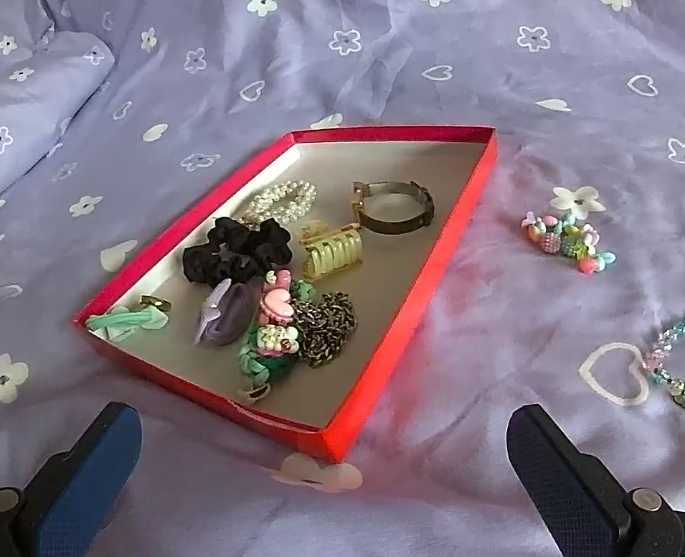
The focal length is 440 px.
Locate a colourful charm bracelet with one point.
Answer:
[569,233]

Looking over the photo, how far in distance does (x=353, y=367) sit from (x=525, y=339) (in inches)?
3.44

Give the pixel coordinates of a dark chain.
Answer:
(326, 326)

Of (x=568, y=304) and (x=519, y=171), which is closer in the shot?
(x=568, y=304)

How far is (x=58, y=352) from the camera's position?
10.28 inches

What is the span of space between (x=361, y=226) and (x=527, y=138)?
17.4 centimetres

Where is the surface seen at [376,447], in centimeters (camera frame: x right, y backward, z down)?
(1.5, -17.8, 7.2)

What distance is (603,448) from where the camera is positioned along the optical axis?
148 millimetres

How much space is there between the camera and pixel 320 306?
0.793 ft

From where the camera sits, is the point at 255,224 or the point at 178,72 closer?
the point at 255,224

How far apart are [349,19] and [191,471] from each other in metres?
0.560

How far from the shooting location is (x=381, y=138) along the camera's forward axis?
0.388 meters

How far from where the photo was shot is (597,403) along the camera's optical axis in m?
0.167

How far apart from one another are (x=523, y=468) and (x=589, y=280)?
0.169 metres

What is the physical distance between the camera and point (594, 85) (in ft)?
1.292

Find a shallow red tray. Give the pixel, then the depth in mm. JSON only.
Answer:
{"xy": [441, 258], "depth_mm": 243}

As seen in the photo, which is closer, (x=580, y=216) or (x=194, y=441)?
(x=194, y=441)

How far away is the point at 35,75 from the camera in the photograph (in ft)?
1.798

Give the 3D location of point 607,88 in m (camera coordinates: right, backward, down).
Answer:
(0.292, -0.387, -0.205)

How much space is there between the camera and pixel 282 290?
237mm
